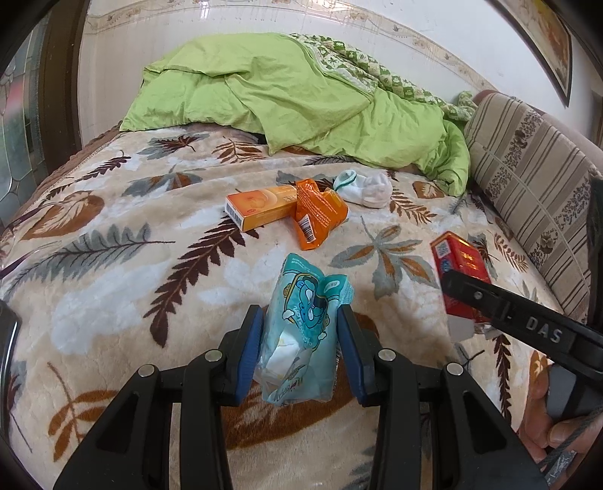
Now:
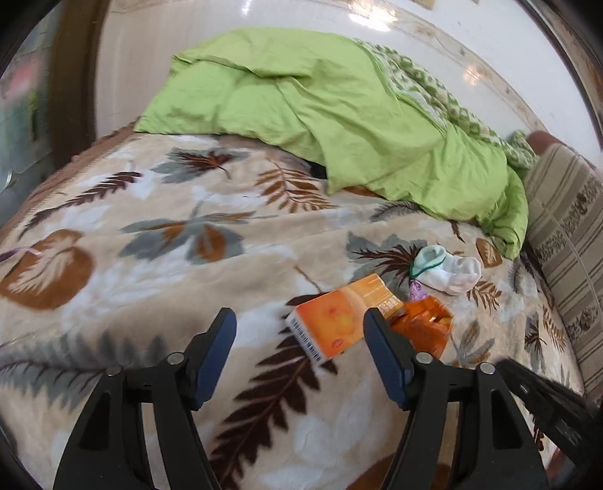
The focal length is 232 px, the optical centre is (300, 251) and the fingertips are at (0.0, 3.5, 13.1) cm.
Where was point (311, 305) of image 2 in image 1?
[236, 196]
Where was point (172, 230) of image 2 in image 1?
[155, 178]
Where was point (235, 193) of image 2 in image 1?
[198, 159]
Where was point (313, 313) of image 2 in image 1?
[237, 199]
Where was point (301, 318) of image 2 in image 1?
[230, 201]
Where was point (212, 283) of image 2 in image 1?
[179, 195]
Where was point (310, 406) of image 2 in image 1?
[237, 253]
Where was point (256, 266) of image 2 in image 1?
[207, 187]
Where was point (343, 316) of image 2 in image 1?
[257, 200]
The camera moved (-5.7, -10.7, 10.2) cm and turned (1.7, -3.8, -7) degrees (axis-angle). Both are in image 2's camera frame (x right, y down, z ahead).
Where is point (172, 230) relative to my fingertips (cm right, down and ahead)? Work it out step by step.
Same point in image 1: (155, 178)
Lens distortion: too large to triangulate
Estimated depth ≈ 20.9 cm
Right of the camera ≈ -13.0 cm
Down from the camera ≈ -2.1 cm
From the fingertips = (right, down, depth) - fingertips = (-13.0, -2.1, 20.9) - (0.0, 3.5, 13.1) = (-13.0, -5.6, 7.8) cm
Would the fingertips close on that exact spot? no
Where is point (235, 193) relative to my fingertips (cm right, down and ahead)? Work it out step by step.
Same point in image 1: (198, 159)
Lens distortion: too large to triangulate
Estimated depth ≈ 30.9 cm
Right of the camera ≈ -9.1 cm
Down from the camera ≈ -8.1 cm
From the fingertips = (right, down, depth) - fingertips = (-9.1, -8.1, 30.9) - (0.0, 3.5, 13.1) = (-9.1, -11.6, 17.8) cm
Would the fingertips close on that exact spot? no
